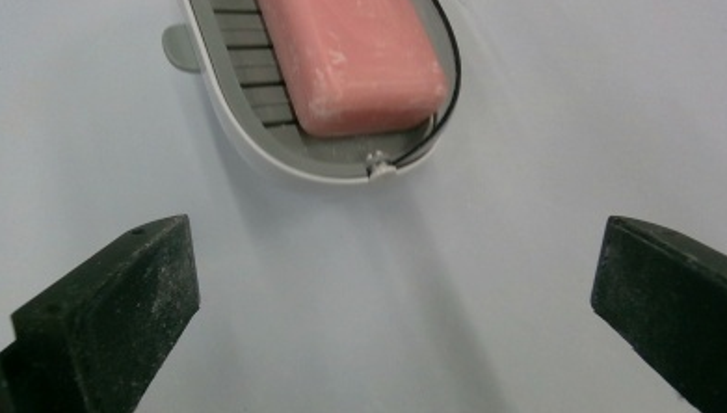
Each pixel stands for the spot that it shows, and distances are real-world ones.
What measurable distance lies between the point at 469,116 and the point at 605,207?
0.233ft

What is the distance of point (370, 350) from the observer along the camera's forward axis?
0.534ft

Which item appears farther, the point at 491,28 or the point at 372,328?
the point at 491,28

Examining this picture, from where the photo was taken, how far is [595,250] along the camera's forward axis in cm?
17.0

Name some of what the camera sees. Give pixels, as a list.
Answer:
- soap dish (248, 144)
- soap bar (350, 56)

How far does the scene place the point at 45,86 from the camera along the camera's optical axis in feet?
0.65

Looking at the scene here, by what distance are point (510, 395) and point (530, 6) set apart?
0.18 metres

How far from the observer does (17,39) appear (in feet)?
0.68

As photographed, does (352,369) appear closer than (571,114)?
Yes

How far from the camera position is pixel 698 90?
7.36 inches

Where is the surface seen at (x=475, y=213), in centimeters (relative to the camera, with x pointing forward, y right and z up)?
(17.6, 4.8, -0.3)

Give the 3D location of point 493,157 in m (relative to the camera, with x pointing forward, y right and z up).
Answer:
(0.182, 0.058, 0.022)

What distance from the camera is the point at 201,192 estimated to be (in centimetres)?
18.2

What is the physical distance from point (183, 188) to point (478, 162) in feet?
0.44

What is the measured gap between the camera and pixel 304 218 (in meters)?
0.18

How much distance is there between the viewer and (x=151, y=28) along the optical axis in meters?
0.20

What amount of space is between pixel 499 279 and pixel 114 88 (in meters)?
0.20
